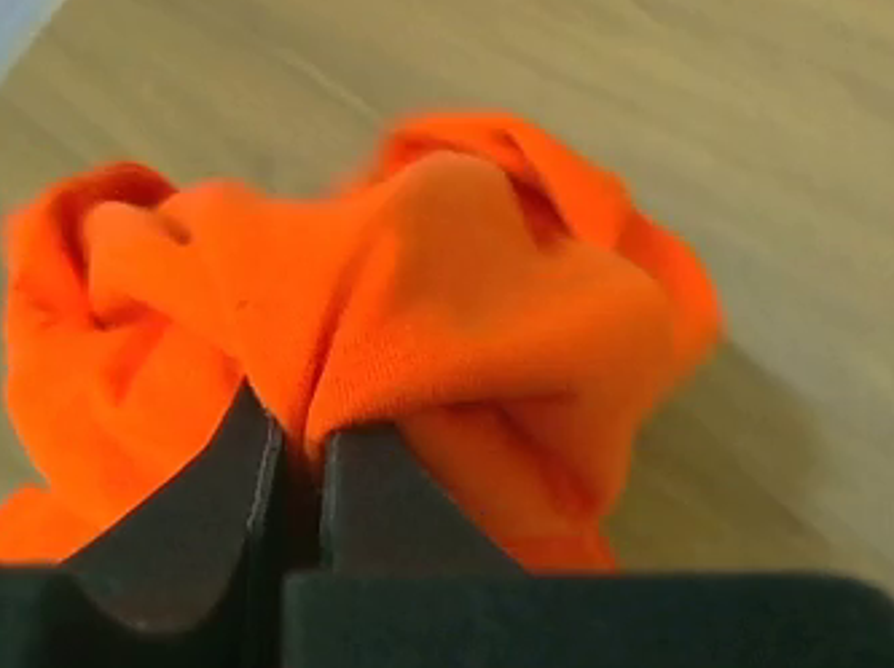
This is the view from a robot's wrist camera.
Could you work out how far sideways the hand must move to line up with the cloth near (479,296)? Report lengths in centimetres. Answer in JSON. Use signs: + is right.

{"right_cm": 2.1}

